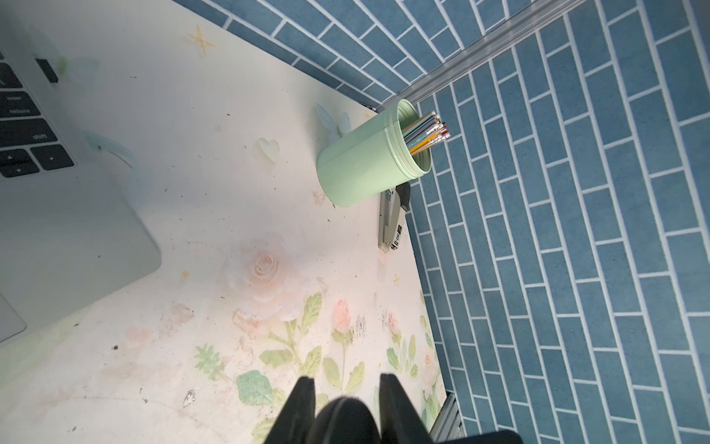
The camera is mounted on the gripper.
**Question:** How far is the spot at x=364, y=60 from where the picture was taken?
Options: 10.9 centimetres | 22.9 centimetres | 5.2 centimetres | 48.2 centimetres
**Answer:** 48.2 centimetres

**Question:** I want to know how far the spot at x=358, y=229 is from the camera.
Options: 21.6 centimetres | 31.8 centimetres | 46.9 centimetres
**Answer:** 46.9 centimetres

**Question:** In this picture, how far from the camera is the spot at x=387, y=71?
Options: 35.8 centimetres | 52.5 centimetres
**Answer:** 52.5 centimetres

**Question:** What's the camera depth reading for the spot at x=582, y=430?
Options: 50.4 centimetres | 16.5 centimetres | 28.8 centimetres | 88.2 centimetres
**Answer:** 50.4 centimetres

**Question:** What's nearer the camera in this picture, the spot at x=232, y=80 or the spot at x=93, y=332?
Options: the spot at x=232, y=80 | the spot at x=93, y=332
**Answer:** the spot at x=93, y=332

